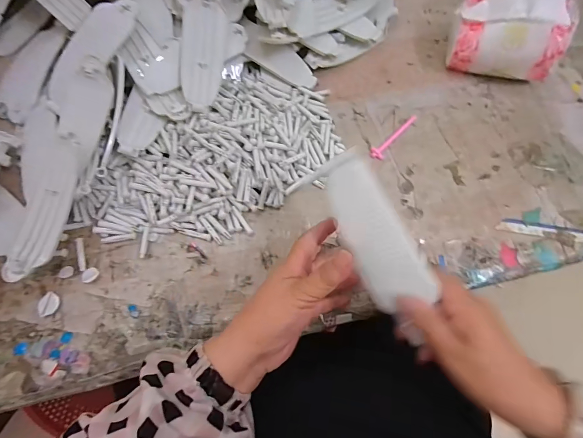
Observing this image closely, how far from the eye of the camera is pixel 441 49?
1.568 feet

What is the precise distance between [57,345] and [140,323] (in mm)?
85

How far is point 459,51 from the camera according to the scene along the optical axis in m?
0.42

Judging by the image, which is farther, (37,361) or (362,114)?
(362,114)

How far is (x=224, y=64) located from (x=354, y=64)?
19.0cm

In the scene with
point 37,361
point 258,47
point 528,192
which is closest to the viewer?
point 37,361

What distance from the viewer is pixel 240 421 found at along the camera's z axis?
0.823ft

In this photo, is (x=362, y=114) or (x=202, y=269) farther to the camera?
(x=362, y=114)

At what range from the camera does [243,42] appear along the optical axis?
1.426ft

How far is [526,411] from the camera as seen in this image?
0.21 m

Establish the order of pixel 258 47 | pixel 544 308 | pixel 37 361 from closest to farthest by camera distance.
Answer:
pixel 37 361 → pixel 258 47 → pixel 544 308

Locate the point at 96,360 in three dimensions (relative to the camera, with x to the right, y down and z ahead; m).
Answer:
(-0.201, 0.146, 0.344)

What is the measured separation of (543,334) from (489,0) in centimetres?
126.1

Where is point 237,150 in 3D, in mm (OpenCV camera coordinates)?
(-64, -81, 380)

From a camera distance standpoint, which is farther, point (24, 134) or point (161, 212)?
point (24, 134)

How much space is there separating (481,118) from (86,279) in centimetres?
54.0

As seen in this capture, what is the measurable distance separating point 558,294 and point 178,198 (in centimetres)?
142.8

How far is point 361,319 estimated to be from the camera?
35.5 cm

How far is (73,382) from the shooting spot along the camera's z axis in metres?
0.34

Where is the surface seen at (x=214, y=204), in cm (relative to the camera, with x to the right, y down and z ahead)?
(-8.8, -1.7, 37.4)

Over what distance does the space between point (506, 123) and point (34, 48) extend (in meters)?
0.67

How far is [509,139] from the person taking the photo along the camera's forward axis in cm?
42.2

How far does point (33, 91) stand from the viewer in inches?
16.73
